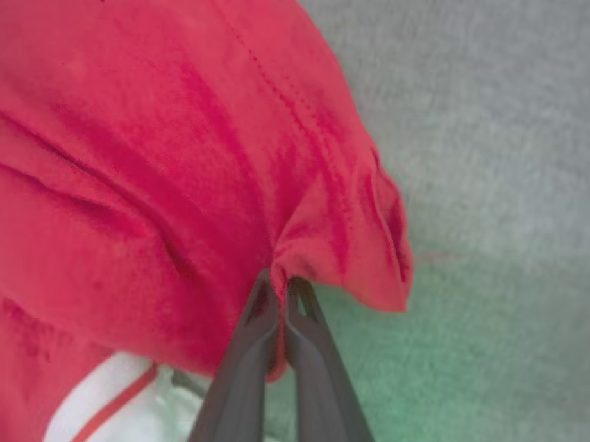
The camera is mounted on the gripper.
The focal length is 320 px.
<question>More than 5.7 cm between the camera and pixel (124,204)? Answer in JSON.</question>
<answer>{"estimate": true}</answer>
<question>What's the straight distance from pixel (281,47) over to pixel (148,79) (centimeters)? Answer in JSON.</question>
<answer>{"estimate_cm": 4.3}</answer>
<question>quick q: pixel (138,397) under 4 cm from the cam? Answer in JSON.</question>
<answer>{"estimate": false}</answer>
